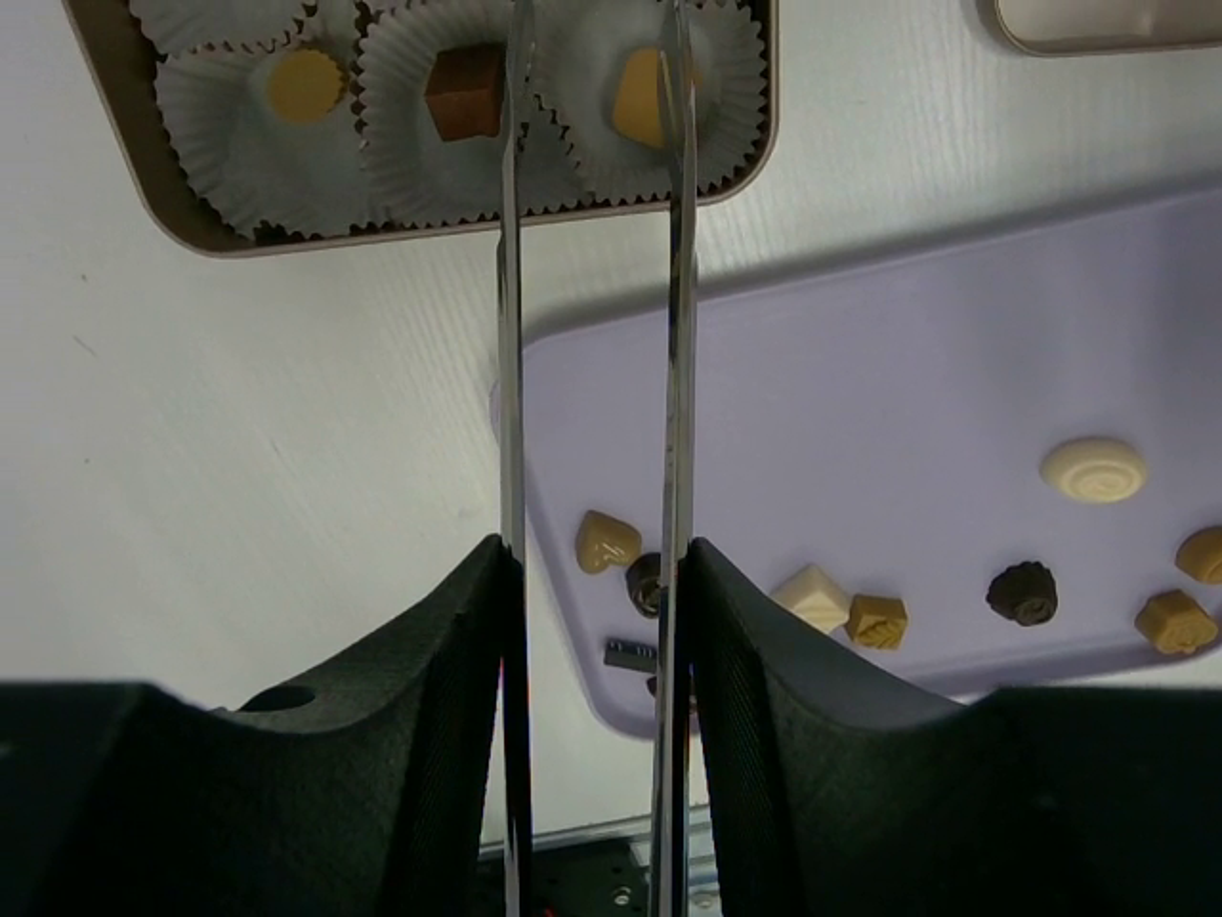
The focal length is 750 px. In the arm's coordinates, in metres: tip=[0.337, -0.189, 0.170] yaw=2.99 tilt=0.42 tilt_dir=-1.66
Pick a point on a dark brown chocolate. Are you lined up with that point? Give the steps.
Dark brown chocolate: at (464, 94)
Spot straight below the gripper: (610, 332)
Error right in the image ≈ -0.043 m
Error up in the image ≈ 0.082 m
Image right, in the arm's axes = (cos(yaw), sin(yaw)) = (cos(2.99), sin(2.99)) = (-0.989, 0.151)
Image up, in the arm's axes = (-sin(yaw), cos(yaw)) = (-0.151, -0.989)
Move = error right · image right + error up · image up = -0.043 · (-0.989, 0.151) + 0.082 · (-0.151, -0.989) = (0.030, -0.088) m
Target = tip + move = (0.337, -0.189) + (0.030, -0.088) = (0.367, -0.277) m
Length of the move = √(0.030² + (-0.088)²) = 0.093 m
Lined up (within 0.02 m)? 0.093 ≥ 0.02, so no
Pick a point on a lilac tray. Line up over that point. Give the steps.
Lilac tray: at (884, 402)
Spot straight below the gripper: (610, 332)
Error right in the image ≈ 0.109 m
Error up in the image ≈ -0.028 m
Image right, in the arm's axes = (cos(yaw), sin(yaw)) = (cos(2.99), sin(2.99)) = (-0.989, 0.151)
Image up, in the arm's axes = (-sin(yaw), cos(yaw)) = (-0.151, -0.989)
Move = error right · image right + error up · image up = 0.109 · (-0.989, 0.151) + (-0.028) · (-0.151, -0.989) = (-0.104, 0.044) m
Target = tip + move = (0.337, -0.189) + (-0.104, 0.044) = (0.233, -0.145) m
Length of the move = √((-0.104)² + 0.044²) = 0.113 m
Already lined up (within 0.02 m)? 0.113 ≥ 0.02, so no
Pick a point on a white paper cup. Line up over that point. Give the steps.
White paper cup: at (587, 37)
Spot straight below the gripper: (610, 332)
Error right in the image ≈ -0.008 m
Error up in the image ≈ 0.099 m
Image right, in the arm's axes = (cos(yaw), sin(yaw)) = (cos(2.99), sin(2.99)) = (-0.989, 0.151)
Image up, in the arm's axes = (-sin(yaw), cos(yaw)) = (-0.151, -0.989)
Move = error right · image right + error up · image up = -0.008 · (-0.989, 0.151) + 0.099 · (-0.151, -0.989) = (-0.007, -0.099) m
Target = tip + move = (0.337, -0.189) + (-0.007, -0.099) = (0.330, -0.288) m
Length of the move = √((-0.007)² + (-0.099)²) = 0.099 m
Already lined up (within 0.02 m)? 0.099 ≥ 0.02, so no
